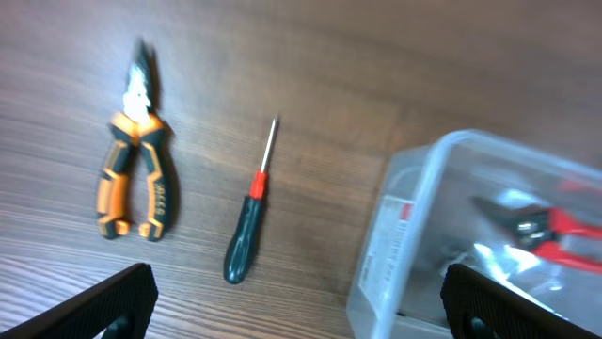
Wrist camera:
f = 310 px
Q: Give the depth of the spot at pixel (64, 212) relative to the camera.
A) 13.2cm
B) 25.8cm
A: B
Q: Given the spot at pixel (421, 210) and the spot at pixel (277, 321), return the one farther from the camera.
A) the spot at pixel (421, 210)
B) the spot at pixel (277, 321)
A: B
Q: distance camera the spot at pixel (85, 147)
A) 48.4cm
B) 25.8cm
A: B
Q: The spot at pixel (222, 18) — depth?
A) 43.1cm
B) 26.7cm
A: B
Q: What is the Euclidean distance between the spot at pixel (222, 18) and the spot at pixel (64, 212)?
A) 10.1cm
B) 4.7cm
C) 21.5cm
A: C
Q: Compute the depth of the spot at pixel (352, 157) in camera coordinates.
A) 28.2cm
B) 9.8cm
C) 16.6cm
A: A
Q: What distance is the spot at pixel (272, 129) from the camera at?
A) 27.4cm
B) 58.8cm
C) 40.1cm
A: A
